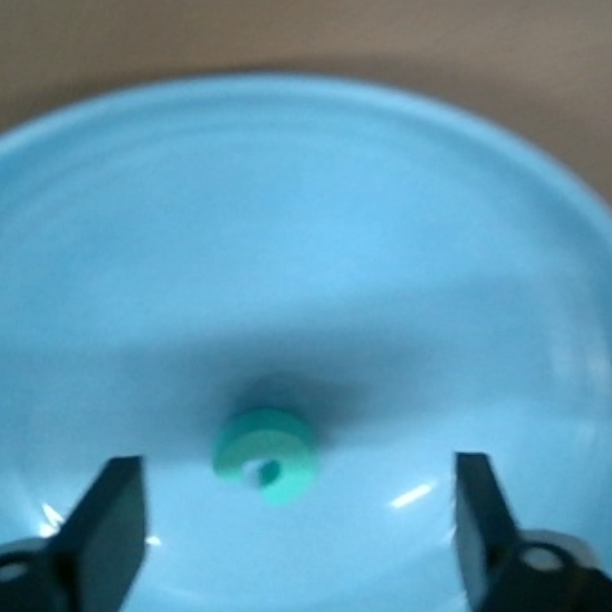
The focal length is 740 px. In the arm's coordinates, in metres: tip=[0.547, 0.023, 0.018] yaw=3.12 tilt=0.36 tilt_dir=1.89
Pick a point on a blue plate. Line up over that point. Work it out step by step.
Blue plate: pixel (554, 240)
Where the gripper would land: (295, 421)
Error right in the image: about 0.062 m
Error up in the image: about 0.046 m
Image right, in the arm's axes = (cos(yaw), sin(yaw)) = (cos(3.12), sin(3.12)) = (-1.000, 0.022)
Image up, in the arm's axes = (-sin(yaw), cos(yaw)) = (-0.022, -1.000)
Move = error right * image right + error up * image up = 0.062 * (-1.000, 0.022) + 0.046 * (-0.022, -1.000) = (-0.063, -0.045) m
Target = tip + move = (0.547, 0.023) + (-0.063, -0.045) = (0.484, -0.022) m
Distance to move = sqrt((-0.063)^2 + (-0.045)^2) = 0.077 m
Lined up to begin with (within 0.02 m)? 0.077 >= 0.02, so no
